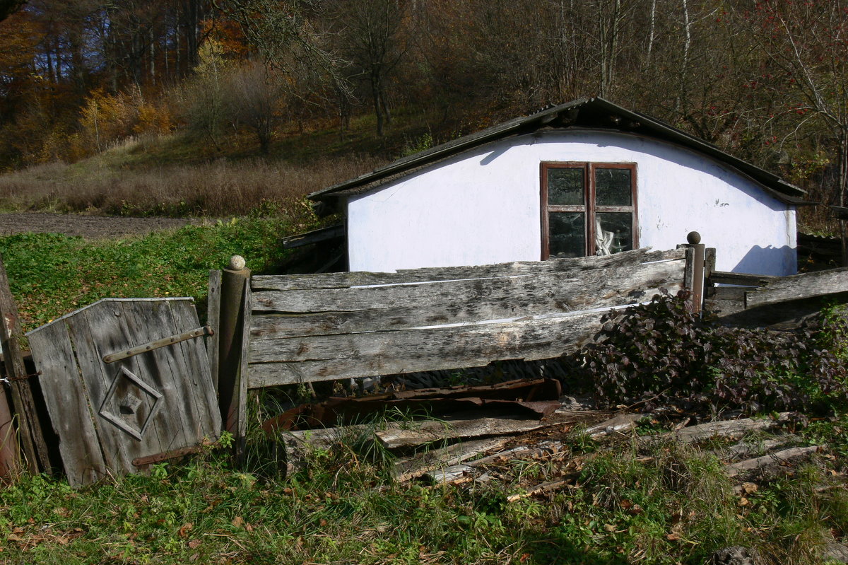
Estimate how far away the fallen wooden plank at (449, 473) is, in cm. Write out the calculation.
Endpoints: (432, 479), (473, 467)
True span ≈ 30.3 cm
Span in pixels = √((473 − 432)² + (479 − 467)²) = 43 px
Focal length ≈ 610 px
Depth = focal length × true span ÷ span in pixels = 610 × 30.3 ÷ 43 = 429.8 cm
